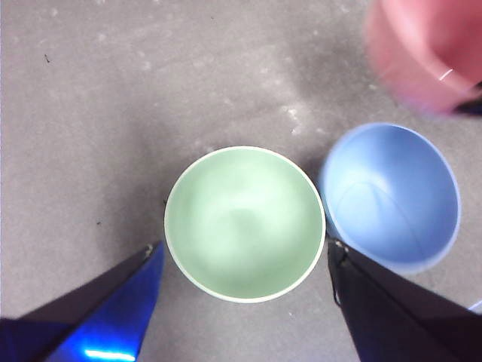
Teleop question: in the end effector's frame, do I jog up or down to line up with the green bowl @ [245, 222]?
down

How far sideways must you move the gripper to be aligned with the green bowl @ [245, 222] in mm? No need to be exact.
left: 3 mm

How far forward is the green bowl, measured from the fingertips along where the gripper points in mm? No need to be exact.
245 mm

